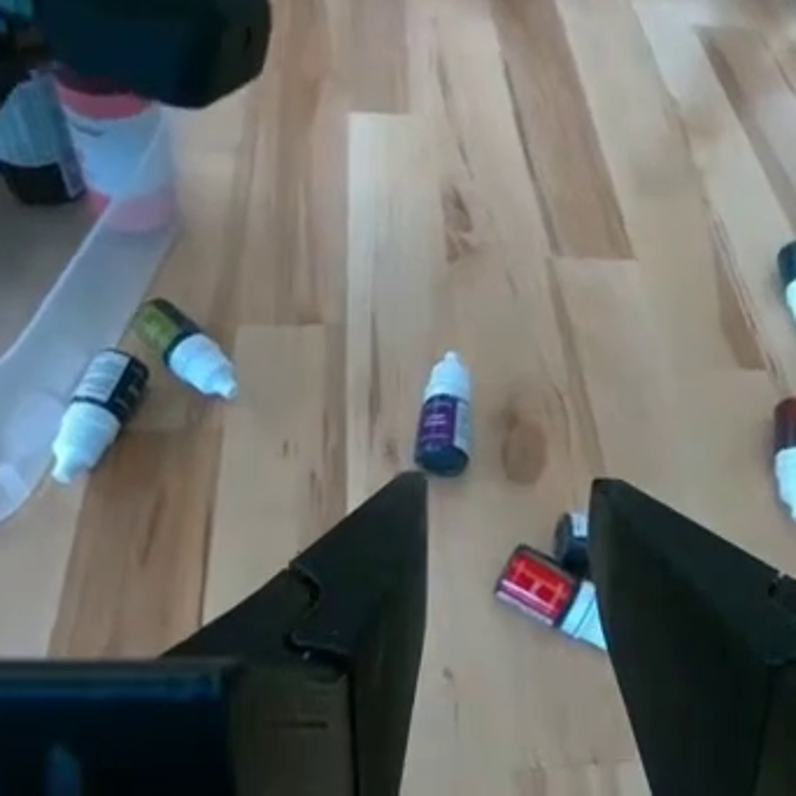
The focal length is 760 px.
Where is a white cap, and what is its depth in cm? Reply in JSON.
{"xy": [199, 361], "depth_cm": 28.6}
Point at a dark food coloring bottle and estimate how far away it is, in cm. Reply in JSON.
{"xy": [441, 450], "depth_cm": 27.4}
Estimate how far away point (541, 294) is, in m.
0.352
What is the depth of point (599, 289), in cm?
35.7
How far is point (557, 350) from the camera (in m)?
0.332
